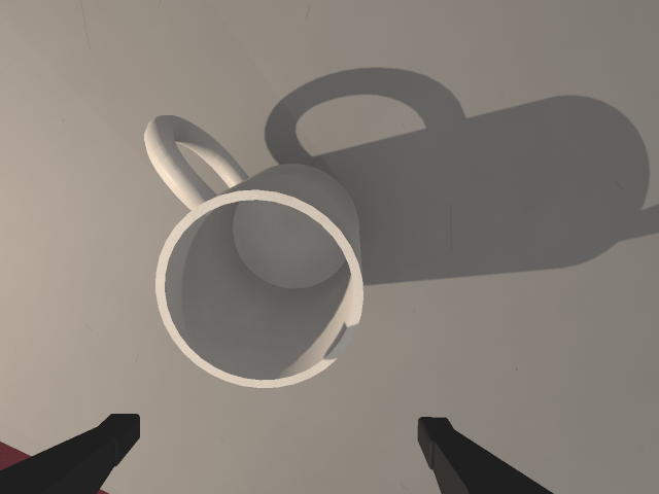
The side of the gripper that the mug is on is the left.
Depth aside, aligning with the spot at x=566, y=483 needs a move of 15.0 cm right and 9.5 cm down.
Relative to the jaws and in their own frame, the spot at x=434, y=40 is 6.3 cm right, 13.5 cm up and 10.2 cm forward.
The camera is separated from the mug by 25.0 cm.
With respect to the fingers, the spot at x=429, y=384 is located on the right.
To face the mug head-on, the arm should shift in its camera frame up.
In the pointing direction, the distance still to close between the jaws and the spot at x=566, y=483 is 13.9 cm.
